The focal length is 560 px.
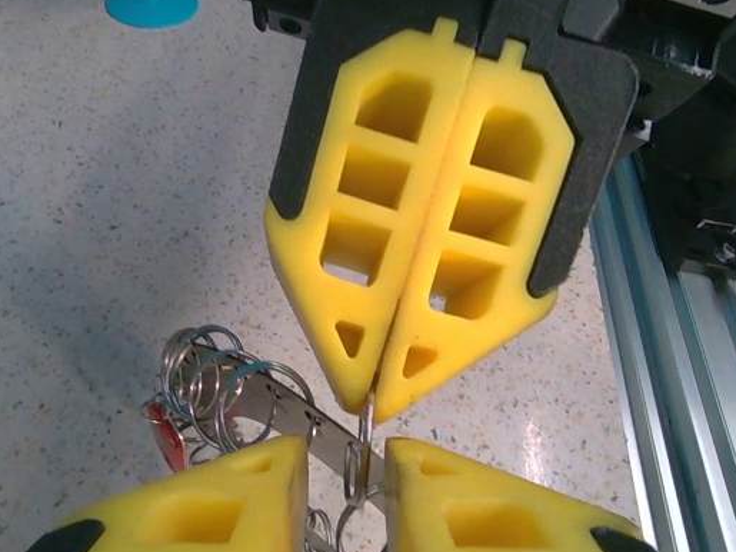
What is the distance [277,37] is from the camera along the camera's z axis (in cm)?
44.8

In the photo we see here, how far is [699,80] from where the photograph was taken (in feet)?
0.374

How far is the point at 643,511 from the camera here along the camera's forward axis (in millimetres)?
267

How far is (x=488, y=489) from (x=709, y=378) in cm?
29.7

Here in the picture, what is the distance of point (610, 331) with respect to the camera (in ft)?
1.065

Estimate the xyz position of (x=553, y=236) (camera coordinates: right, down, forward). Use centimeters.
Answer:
(2.9, -0.6, 9.0)

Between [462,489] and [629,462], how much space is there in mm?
242

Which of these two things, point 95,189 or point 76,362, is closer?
point 76,362

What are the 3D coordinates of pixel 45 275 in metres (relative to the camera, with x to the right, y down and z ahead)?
(-0.173, 0.000, 0.287)

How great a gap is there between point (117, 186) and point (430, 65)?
0.295 meters

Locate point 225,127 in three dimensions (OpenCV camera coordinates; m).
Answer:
(-0.098, -0.102, 0.375)

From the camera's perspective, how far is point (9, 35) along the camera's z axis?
40.2cm

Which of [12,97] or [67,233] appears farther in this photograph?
[12,97]

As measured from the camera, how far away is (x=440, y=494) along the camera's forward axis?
0.073m

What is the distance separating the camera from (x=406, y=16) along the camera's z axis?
0.085 m

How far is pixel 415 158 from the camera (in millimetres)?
87

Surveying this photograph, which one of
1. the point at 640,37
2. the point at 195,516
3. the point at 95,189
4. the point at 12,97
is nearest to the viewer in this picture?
the point at 195,516

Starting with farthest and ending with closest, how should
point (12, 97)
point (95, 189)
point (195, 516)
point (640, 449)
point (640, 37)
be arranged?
point (12, 97) → point (95, 189) → point (640, 449) → point (640, 37) → point (195, 516)

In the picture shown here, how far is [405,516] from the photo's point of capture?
2.65 inches

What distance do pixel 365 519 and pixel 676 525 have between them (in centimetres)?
14.7

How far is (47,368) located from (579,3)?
26.8cm

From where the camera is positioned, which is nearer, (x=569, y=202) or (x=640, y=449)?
(x=569, y=202)

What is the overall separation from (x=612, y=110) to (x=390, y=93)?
3.5 centimetres
